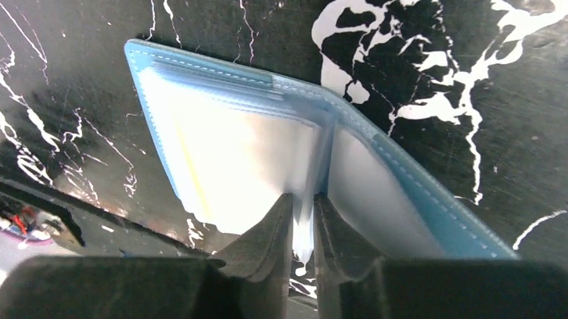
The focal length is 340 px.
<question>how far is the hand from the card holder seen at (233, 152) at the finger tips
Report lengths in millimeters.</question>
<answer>about 36 millimeters</answer>
